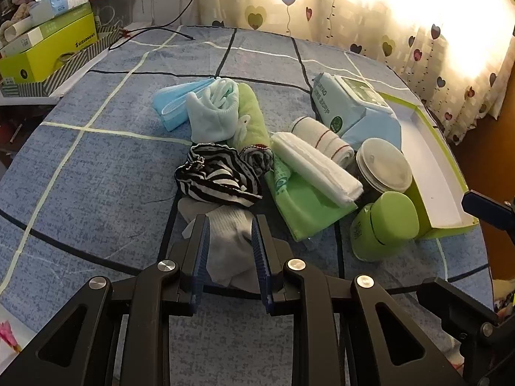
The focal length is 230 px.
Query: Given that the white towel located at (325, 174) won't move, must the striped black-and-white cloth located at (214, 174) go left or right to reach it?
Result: right
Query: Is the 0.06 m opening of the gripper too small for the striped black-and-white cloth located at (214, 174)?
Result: yes
